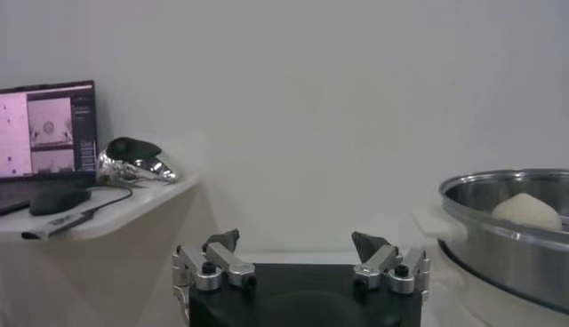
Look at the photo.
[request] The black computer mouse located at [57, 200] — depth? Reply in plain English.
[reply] That's 50.4 centimetres.
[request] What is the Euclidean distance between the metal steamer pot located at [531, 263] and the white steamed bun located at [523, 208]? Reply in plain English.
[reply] approx 17.3 centimetres
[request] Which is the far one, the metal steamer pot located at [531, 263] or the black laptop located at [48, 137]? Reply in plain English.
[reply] I'd go with the black laptop.
